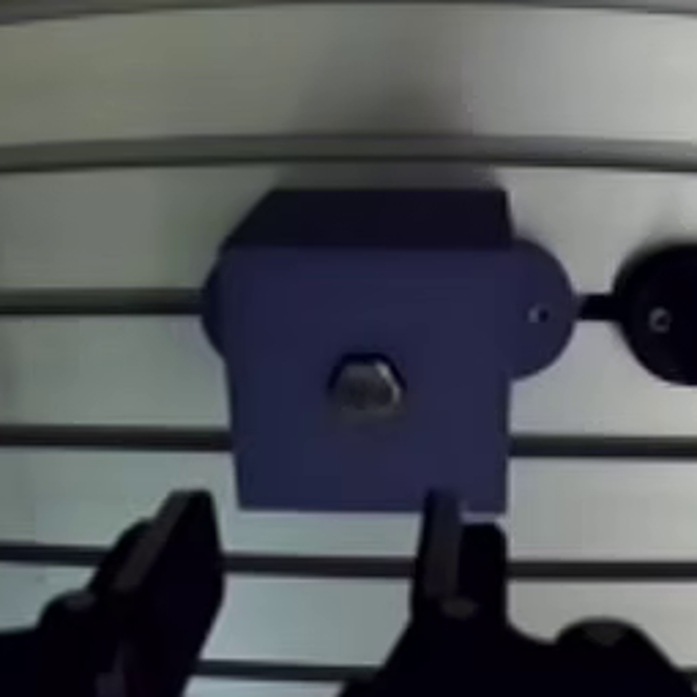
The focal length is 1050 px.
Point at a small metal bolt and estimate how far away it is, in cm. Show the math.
Position in the image: (367, 394)
Endpoints: (329, 388), (403, 388)
Size in the image = 403 - 329 = 74 px
Actual size: about 1.9 cm
Distance from the camera = focal length * actual size / size in the image = 1050 * 1.9 / 74 = 27.0 cm
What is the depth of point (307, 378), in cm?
26.8
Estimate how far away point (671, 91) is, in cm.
30.7
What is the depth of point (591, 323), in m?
0.338
